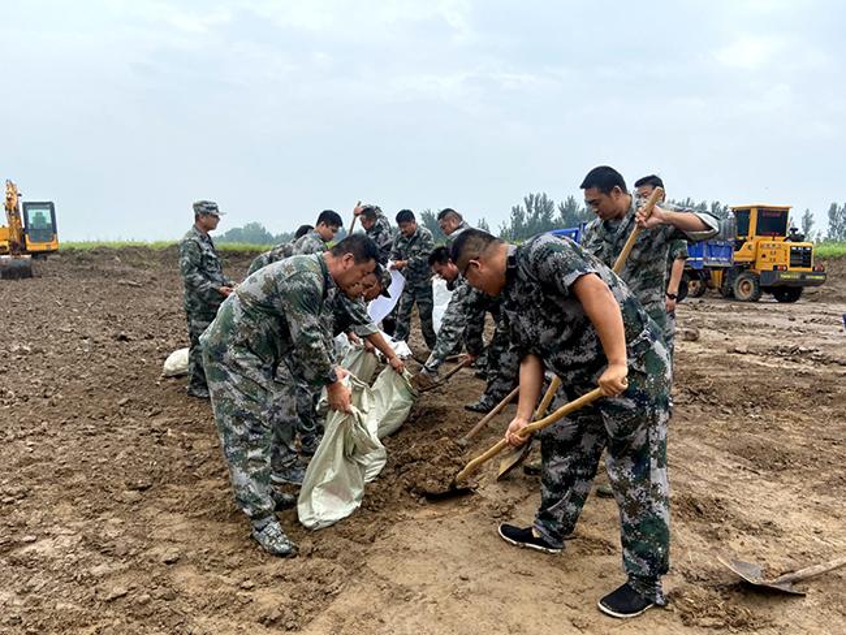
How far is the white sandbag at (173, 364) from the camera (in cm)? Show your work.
Edges: (176, 349), (176, 377)
Physical size: about 27.2 cm
Size in the image = 377 - 349 = 28 px
Focal length: about 640 px
Depth = focal length * physical size / size in the image = 640 * 27.2 / 28 = 621.7 cm
